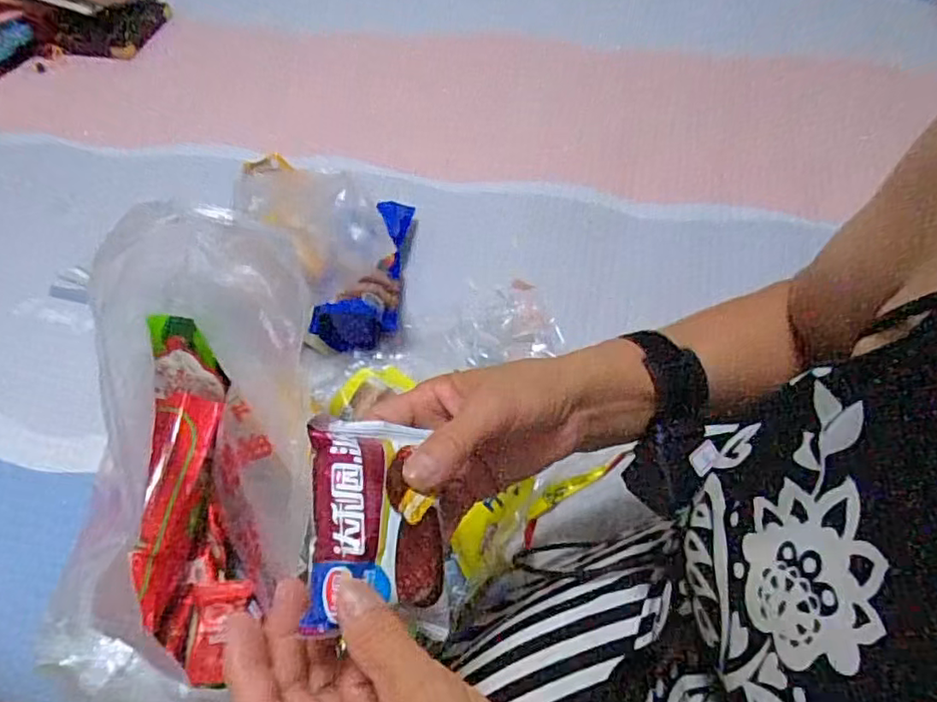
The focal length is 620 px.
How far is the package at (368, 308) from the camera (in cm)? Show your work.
Edges: (414, 207), (330, 349)
Real size ≈ 18.8 cm
Size in the image = √((414 − 330)² + (349 − 207)²) = 165 px
Distance = focal length × real size / size in the image = 620 × 18.8 / 165 = 70.6 cm
